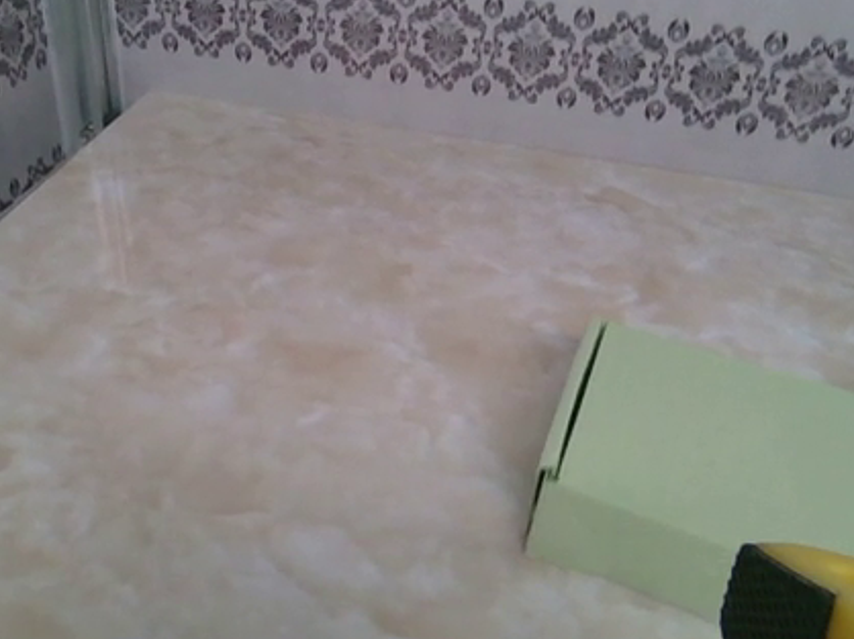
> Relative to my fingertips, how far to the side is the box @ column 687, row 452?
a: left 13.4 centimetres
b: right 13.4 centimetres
b
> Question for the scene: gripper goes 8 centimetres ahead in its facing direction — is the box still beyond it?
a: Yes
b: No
a
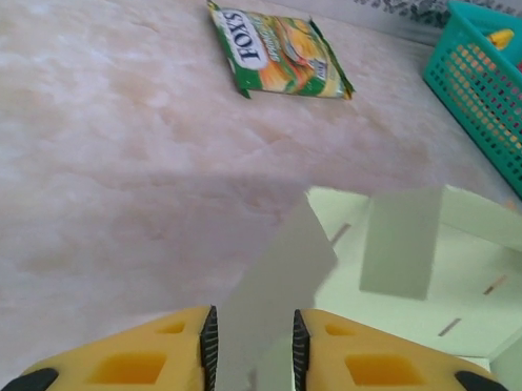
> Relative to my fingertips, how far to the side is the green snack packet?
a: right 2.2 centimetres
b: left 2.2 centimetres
a
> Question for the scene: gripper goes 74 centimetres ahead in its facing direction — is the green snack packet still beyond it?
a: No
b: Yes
a
